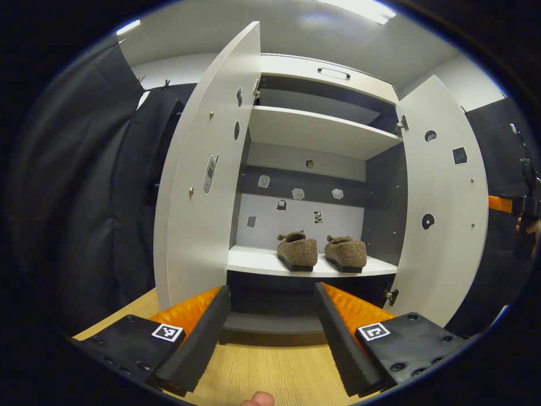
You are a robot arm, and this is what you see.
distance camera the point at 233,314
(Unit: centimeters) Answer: It's 46.1 cm away.
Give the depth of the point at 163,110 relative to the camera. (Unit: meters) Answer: Roughly 0.839 m from the viewpoint.
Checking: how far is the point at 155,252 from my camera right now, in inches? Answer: 4.9 in or so.
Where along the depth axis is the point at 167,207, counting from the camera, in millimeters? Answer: Its depth is about 129 mm.
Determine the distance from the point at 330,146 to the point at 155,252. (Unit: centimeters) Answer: Roughly 67.8 cm.
